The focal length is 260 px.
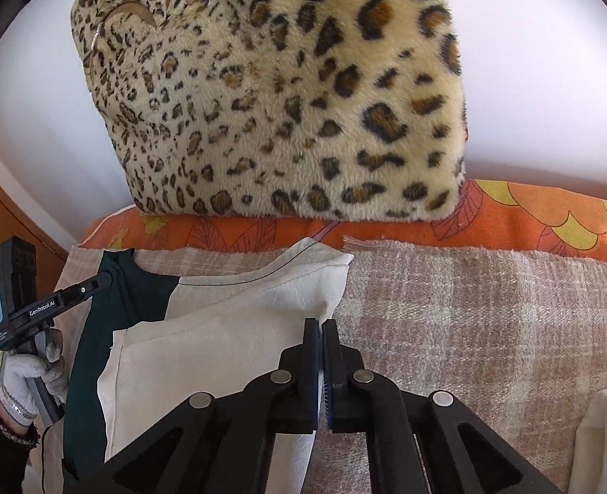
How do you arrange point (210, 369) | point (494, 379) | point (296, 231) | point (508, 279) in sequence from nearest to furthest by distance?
1. point (494, 379)
2. point (508, 279)
3. point (210, 369)
4. point (296, 231)

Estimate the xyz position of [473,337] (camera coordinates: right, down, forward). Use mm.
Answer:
(80, 42, 97)

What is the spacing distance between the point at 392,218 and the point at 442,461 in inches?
5.35

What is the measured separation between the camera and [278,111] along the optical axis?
5.85 inches

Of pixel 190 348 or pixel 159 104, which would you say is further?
pixel 159 104

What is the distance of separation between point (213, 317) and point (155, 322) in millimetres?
51

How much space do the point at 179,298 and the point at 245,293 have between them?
6.6cm

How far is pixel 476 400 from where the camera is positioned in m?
0.08

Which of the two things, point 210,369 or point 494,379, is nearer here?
point 494,379

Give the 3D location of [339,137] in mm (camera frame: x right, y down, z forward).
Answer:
(20, -63, 138)

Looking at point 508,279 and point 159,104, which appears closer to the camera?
point 508,279

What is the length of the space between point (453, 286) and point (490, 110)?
0.577 feet

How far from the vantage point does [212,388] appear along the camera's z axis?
120 mm

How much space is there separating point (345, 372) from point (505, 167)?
10.22 inches

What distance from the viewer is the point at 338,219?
169mm

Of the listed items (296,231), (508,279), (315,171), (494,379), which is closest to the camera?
(494,379)

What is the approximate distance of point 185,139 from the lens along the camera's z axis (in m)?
0.20

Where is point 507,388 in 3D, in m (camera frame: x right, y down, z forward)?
(0.090, 0.062, 0.075)

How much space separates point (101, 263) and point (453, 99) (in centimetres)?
35.6

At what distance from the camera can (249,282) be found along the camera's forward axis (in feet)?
0.54

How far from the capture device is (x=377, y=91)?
11.2cm

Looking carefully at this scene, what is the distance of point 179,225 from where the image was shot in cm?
25.1

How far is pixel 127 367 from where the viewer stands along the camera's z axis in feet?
0.44
